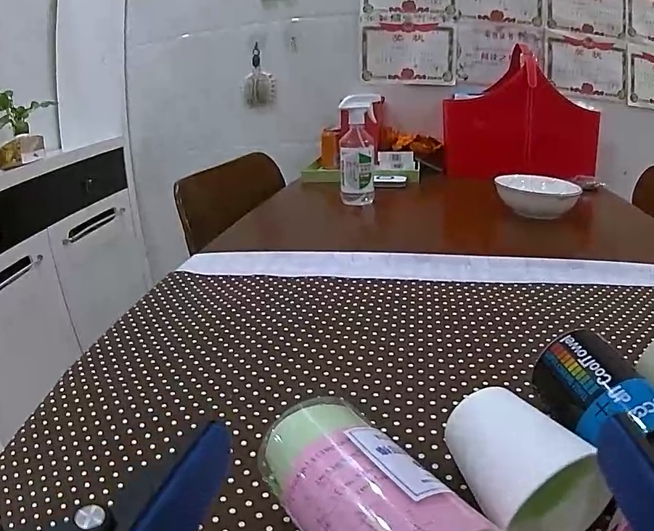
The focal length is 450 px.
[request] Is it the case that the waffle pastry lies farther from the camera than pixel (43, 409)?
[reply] I'd need a view that shows the waffle pastry, and this one doesn't.
[request] what is distance of the spray bottle to the camera
Reply in plain English.
[reply] That's 84.5 cm.
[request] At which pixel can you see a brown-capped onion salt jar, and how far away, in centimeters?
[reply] I can't spot any brown-capped onion salt jar.
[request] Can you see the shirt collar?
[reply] nope
[request] Report the depth value at pixel (194, 345). Reply in plain English.
[reply] About 42.5 cm from the camera.
[request] how much deeper in the frame is pixel (86, 339) than pixel (66, 511)
Reply in plain English.
[reply] Something like 106.9 cm.
[request] Point to the red bag, then give the depth in centimeters.
[reply] (521, 122), 103.9 cm
